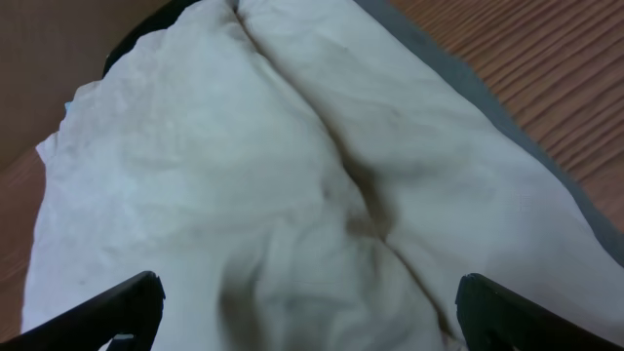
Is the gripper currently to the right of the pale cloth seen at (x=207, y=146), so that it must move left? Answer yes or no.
Yes

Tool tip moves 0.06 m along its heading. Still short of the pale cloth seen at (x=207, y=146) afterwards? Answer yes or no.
Yes

